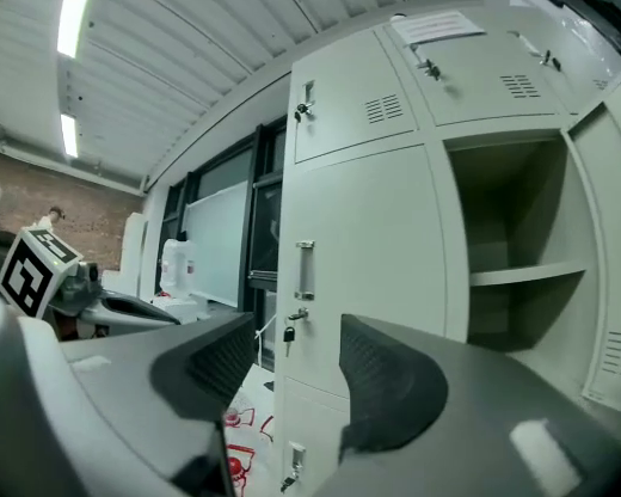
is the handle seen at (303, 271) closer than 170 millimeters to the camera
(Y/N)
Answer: N
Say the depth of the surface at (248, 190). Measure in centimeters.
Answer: 148.9
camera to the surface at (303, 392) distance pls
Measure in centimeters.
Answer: 30.0
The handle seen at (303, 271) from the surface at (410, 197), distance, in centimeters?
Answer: 21.6
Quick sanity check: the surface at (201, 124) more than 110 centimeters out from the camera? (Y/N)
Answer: Y
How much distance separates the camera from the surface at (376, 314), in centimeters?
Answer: 25.9
